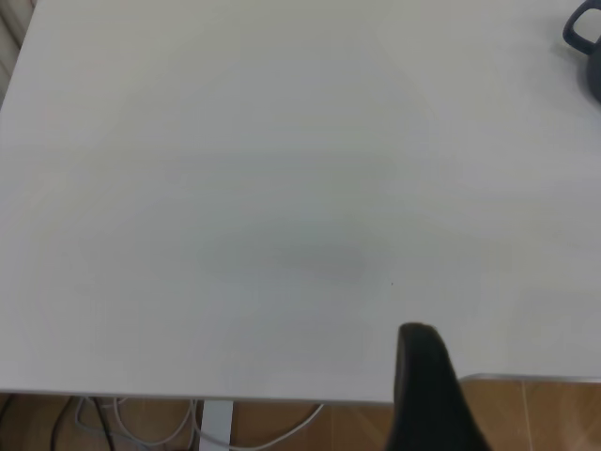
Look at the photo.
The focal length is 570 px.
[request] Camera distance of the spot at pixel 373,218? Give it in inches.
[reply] About 21.3 in.
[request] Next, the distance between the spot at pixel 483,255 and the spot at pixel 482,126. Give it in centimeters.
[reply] About 14.2 cm.
